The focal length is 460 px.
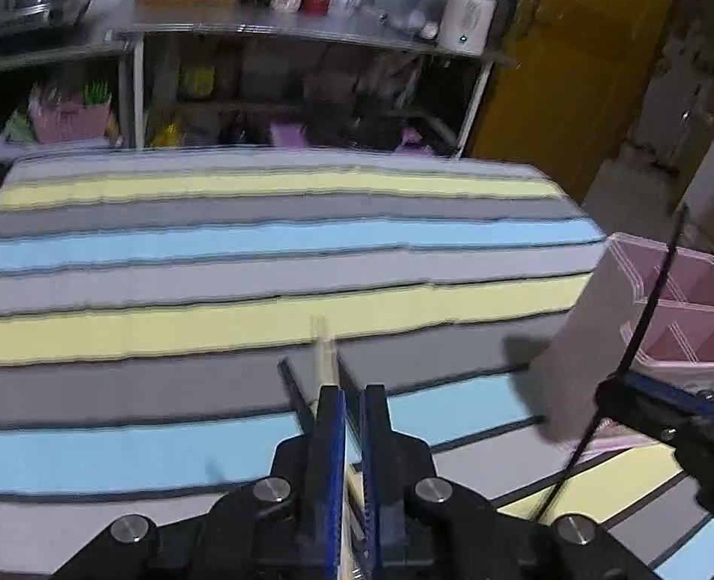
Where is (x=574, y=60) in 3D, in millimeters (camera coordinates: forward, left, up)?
(1438, -822, 858)

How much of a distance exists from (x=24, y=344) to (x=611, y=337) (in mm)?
428

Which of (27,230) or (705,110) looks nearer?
(27,230)

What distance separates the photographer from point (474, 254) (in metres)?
0.480

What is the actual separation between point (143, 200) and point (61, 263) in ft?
0.388

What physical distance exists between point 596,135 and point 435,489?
2135 mm

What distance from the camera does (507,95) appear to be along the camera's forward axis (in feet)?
4.805

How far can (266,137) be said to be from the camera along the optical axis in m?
1.453

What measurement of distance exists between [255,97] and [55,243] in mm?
1219

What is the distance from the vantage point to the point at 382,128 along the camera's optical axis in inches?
55.37

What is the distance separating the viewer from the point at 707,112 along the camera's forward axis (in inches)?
112.17

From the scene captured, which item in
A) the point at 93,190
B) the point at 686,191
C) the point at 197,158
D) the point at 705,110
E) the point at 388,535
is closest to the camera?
the point at 388,535

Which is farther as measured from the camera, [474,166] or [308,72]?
[308,72]

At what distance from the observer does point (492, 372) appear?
1.198 ft

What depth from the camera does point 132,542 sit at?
62 millimetres

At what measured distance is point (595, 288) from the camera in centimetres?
30.5

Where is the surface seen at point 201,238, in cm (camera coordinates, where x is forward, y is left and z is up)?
(41.2, 14.5, 4.8)

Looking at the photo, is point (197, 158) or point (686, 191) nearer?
point (197, 158)

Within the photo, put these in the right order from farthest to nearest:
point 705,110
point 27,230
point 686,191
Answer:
point 705,110 > point 686,191 > point 27,230

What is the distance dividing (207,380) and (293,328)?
0.269 ft

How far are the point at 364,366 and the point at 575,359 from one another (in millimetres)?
163

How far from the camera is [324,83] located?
57.72 inches

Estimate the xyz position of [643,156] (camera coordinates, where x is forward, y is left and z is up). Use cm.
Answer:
(307.3, -230.8, 105.8)
